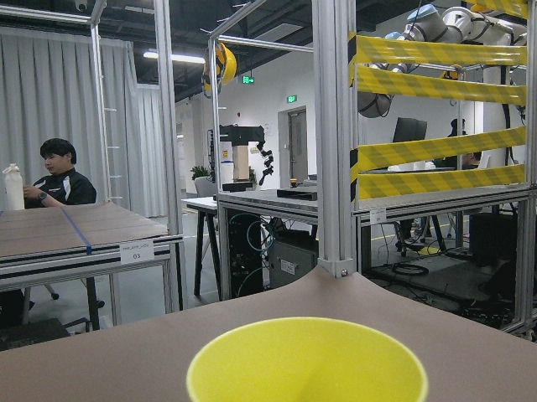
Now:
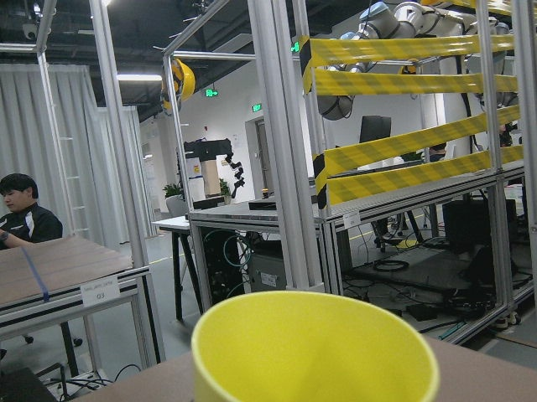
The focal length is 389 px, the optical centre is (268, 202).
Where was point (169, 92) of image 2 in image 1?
[211, 75]
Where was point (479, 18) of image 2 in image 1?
[530, 29]
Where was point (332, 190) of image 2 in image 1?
[362, 185]
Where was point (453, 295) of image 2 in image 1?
[470, 305]
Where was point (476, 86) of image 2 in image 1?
[518, 98]
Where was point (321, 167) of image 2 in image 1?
[354, 161]
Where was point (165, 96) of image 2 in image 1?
[206, 79]
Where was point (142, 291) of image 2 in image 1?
[174, 256]
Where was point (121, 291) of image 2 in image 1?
[155, 254]
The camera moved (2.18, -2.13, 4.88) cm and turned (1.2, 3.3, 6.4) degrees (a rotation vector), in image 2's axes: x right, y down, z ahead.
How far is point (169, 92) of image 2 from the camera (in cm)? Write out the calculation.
Match in image 1: (211, 75)
Lens distortion: small
Without the rotation = (211, 75) rotated by (-1.2, -3.3, -6.4) degrees = (175, 91)
Disparity in x = 175 − 169 = 6 px, too small to triangulate
Estimated depth ≈ 221.5 cm
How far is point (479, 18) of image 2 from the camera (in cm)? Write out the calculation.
Match in image 1: (530, 29)
Lens distortion: small
Without the rotation = (530, 29) rotated by (-1.2, -3.3, -6.4) degrees = (477, 19)
Disparity in x = 477 − 479 = -2 px, too small to triangulate
Estimated depth ≈ 184.7 cm
